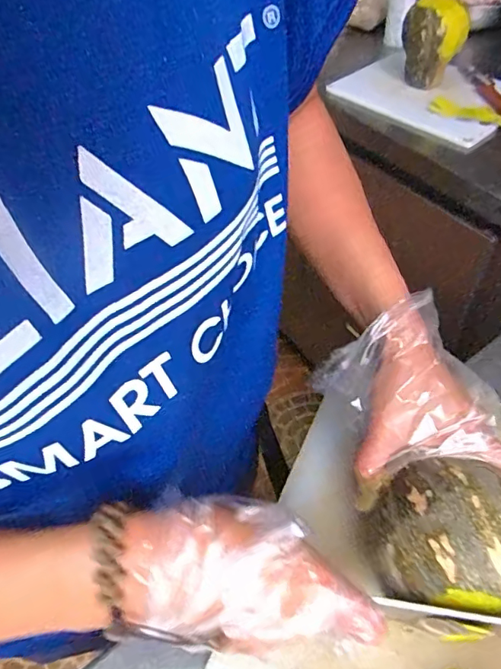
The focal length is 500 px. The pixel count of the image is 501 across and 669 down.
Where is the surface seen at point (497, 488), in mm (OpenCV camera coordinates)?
(142, 89, 277)

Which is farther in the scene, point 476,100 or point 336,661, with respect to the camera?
point 476,100

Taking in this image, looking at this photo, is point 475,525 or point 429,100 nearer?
point 475,525

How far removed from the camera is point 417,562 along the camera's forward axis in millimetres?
262

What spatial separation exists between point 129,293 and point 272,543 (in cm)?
13.3

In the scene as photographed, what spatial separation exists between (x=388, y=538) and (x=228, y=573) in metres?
0.108

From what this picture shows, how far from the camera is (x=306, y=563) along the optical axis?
9.24 inches

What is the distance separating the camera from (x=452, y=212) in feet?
2.410

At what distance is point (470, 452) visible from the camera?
0.991 feet

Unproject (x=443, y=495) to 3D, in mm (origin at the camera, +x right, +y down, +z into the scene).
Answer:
(110, 92, 273)

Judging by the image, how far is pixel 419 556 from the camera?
0.262m

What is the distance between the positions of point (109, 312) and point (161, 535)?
0.100 metres

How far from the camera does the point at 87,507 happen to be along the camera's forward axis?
24.7 centimetres

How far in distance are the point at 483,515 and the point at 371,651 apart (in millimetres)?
133

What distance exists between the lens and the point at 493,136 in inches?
28.84

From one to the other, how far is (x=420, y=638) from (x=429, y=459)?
0.122 meters

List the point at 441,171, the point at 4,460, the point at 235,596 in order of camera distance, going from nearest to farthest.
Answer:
the point at 4,460 → the point at 235,596 → the point at 441,171

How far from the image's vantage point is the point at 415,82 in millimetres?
797

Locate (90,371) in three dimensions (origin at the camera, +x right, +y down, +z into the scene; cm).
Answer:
(-6.4, 1.5, 20.1)

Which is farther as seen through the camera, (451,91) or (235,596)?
(451,91)

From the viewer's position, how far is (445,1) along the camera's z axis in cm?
74.6

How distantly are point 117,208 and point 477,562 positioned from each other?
24.4 cm

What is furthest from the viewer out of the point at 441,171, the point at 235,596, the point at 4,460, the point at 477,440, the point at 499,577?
the point at 441,171
